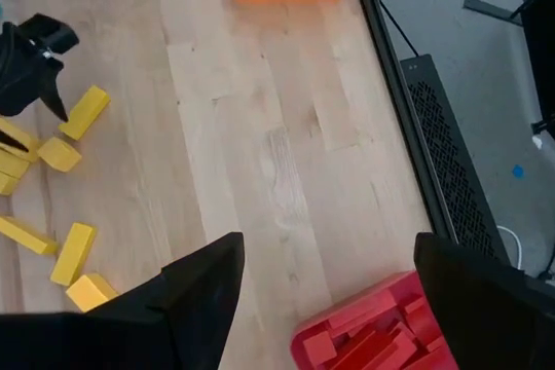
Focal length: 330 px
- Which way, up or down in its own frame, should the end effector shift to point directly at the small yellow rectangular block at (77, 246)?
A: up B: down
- B
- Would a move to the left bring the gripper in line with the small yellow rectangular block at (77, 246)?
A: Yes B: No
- A
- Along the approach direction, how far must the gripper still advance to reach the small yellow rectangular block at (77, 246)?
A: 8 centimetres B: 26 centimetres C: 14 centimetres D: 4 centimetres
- B
